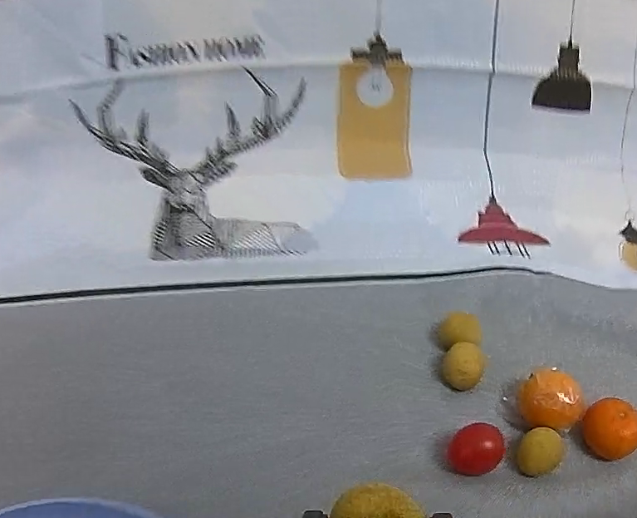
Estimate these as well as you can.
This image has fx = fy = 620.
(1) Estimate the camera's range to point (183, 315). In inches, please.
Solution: Somewhere near 15.4 in.
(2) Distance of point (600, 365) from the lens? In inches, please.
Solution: Close to 14.8 in.
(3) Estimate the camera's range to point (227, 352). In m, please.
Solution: That's 0.371 m.
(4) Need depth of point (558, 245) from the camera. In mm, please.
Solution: Roughly 479 mm from the viewpoint.
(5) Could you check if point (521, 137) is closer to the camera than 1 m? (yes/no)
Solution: yes
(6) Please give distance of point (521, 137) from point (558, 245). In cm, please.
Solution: Just about 10.3 cm.
